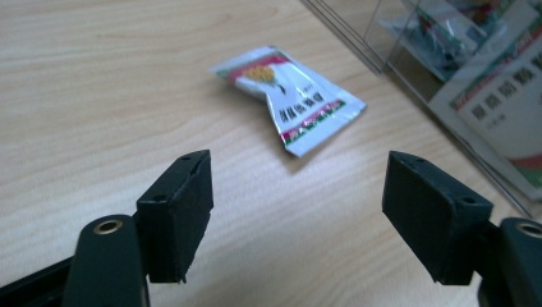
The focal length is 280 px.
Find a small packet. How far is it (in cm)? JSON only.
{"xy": [313, 108], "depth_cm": 17.1}
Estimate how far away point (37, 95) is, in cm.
15.7
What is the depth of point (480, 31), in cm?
14.2
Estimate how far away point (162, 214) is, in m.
0.065
